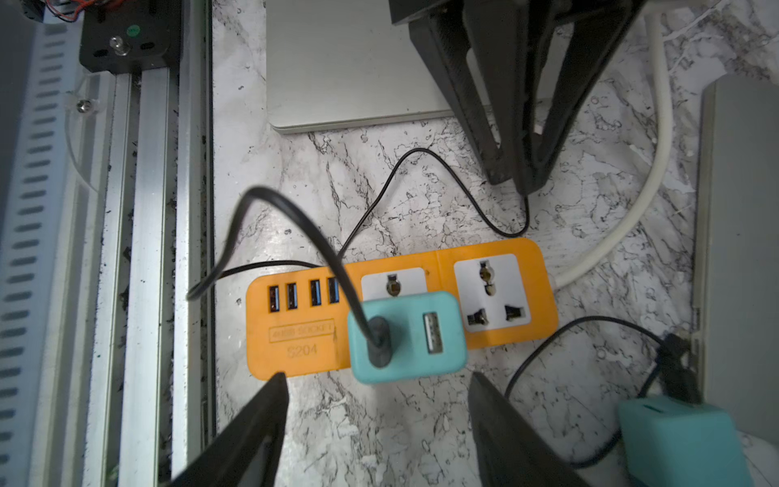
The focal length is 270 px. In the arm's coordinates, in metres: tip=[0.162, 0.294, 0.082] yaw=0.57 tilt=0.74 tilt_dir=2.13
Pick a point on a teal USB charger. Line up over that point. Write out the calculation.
Teal USB charger: pixel (423, 318)
Going straight down, the gripper lands at: (381, 392)
Gap right in the image ~ 0.015 m
Gap up in the image ~ 0.024 m
Image right, in the arm's axes = (cos(yaw), sin(yaw)) = (cos(0.57), sin(0.57)) = (0.842, 0.540)
Image up, in the arm's axes = (-sin(yaw), cos(yaw)) = (-0.540, 0.842)
Move = gap right * image right + gap up * image up = 0.015 * (0.842, 0.540) + 0.024 * (-0.540, 0.842) = (0.000, 0.028) m
New position = tip + move = (0.162, 0.294) + (0.000, 0.028) = (0.162, 0.322) m
Distance to move = sqrt(0.000**2 + 0.028**2) = 0.028 m
Lined up already (within 0.02 m)? 0.028 >= 0.02, so no
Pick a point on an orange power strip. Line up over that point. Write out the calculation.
Orange power strip: pixel (296, 303)
Going straight down, the gripper lands at: (381, 392)
Gap right in the image ~ -0.044 m
Gap up in the image ~ 0.031 m
Image right, in the arm's axes = (cos(yaw), sin(yaw)) = (cos(0.57), sin(0.57)) = (0.842, 0.540)
Image up, in the arm's axes = (-sin(yaw), cos(yaw)) = (-0.540, 0.842)
Move = gap right * image right + gap up * image up = -0.044 * (0.842, 0.540) + 0.031 * (-0.540, 0.842) = (-0.054, 0.002) m
New position = tip + move = (0.162, 0.294) + (-0.054, 0.002) = (0.108, 0.296) m
Distance to move = sqrt((-0.054)**2 + 0.002**2) = 0.054 m
Lined up already (within 0.02 m)? 0.054 >= 0.02, so no
